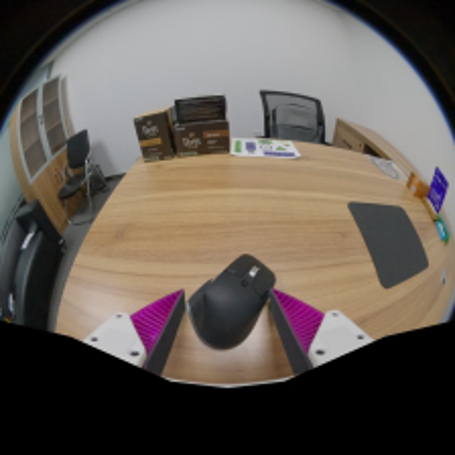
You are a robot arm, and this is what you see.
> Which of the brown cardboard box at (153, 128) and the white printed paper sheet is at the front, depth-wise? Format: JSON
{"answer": "brown cardboard box"}
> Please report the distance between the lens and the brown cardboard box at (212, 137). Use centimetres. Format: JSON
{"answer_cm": 42.7}
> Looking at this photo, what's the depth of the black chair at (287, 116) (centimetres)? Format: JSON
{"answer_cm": 78.7}
